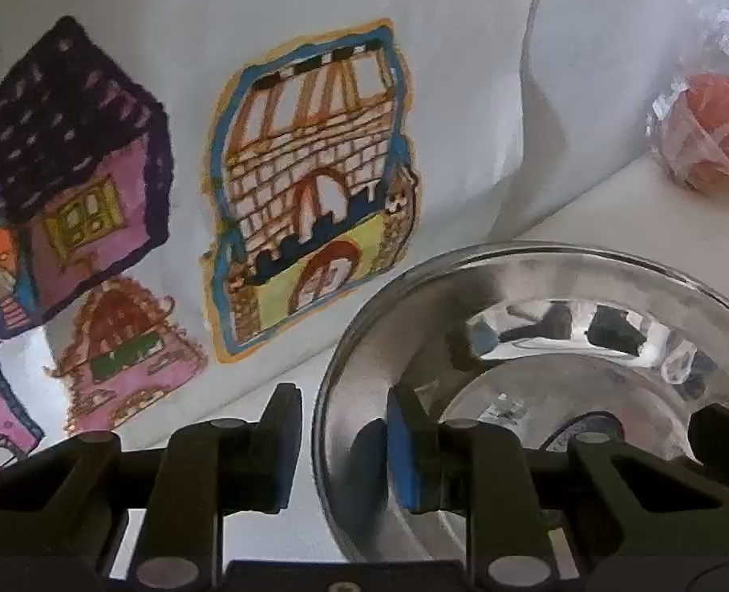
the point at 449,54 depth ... 7.2 inches.
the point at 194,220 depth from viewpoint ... 6.0 inches.
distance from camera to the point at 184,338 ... 6.7 inches.
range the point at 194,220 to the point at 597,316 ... 5.3 inches.
